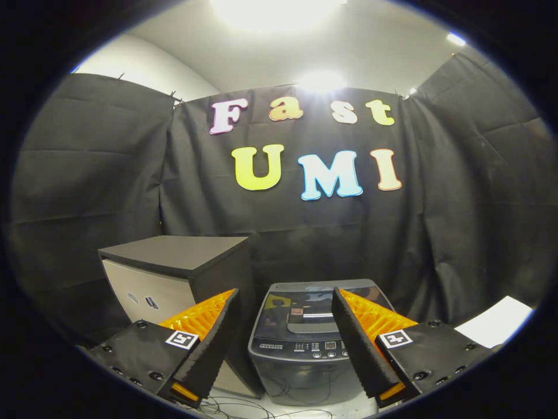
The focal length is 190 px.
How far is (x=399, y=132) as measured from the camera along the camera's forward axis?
3.334ft

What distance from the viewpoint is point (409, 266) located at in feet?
3.15

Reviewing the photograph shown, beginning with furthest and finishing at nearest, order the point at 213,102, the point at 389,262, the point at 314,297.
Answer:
the point at 213,102, the point at 389,262, the point at 314,297

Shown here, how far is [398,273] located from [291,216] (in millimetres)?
803

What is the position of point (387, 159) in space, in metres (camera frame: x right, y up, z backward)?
(0.670, 0.365, -1.011)

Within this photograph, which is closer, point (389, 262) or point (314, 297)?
point (314, 297)

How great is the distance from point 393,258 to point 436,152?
79.7cm

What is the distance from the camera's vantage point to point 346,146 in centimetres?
105.7

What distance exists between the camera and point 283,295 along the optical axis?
567 mm

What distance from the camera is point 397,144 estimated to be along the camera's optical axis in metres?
1.01

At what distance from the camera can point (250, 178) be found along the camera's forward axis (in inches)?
44.80

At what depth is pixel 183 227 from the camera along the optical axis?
1.06m

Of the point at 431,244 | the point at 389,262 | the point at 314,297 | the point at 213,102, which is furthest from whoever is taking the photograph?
the point at 213,102

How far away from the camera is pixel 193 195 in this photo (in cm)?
109.0

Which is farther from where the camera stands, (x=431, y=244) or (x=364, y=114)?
(x=364, y=114)

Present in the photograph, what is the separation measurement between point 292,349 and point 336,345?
9.9 centimetres

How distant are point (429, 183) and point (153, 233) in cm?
169.8

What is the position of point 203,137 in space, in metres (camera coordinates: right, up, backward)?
(-0.515, 0.561, -1.128)

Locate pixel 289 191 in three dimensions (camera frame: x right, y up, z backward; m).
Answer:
(0.059, 0.124, -1.110)

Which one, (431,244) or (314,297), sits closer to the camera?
(314,297)

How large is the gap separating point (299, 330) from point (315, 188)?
0.86m

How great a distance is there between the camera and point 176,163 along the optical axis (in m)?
1.08

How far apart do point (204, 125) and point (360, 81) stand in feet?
8.36
